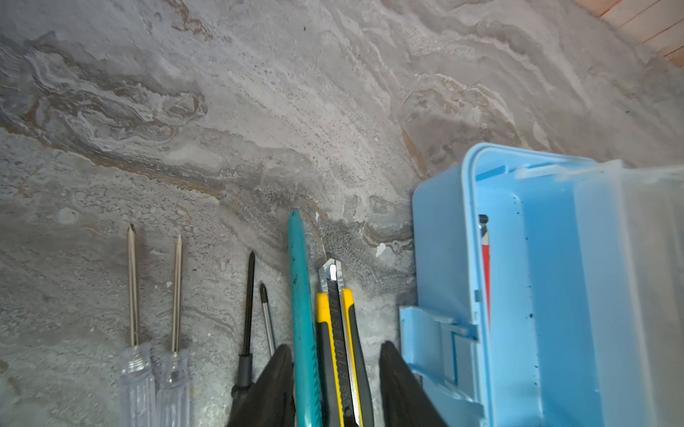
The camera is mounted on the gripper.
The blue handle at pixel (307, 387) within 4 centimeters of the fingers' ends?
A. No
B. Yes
A
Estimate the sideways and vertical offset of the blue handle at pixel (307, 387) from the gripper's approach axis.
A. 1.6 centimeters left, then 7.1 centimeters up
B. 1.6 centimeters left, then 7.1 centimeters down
B
